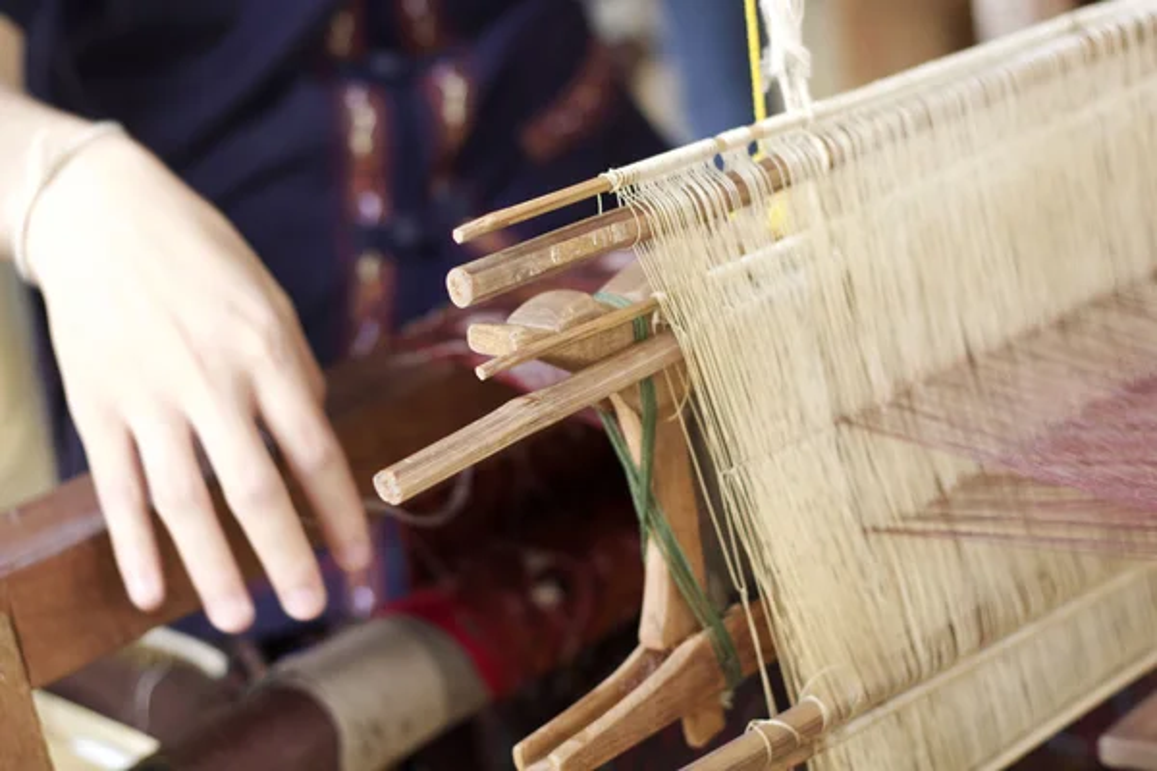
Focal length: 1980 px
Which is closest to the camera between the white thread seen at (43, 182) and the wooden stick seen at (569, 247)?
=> Pretty sure it's the wooden stick.
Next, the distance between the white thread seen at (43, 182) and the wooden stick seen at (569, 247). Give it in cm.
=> Looks like 23.1 centimeters.
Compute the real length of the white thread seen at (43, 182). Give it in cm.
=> About 6.0 centimeters.
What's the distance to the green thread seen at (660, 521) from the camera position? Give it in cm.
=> That's 69.8 centimeters.
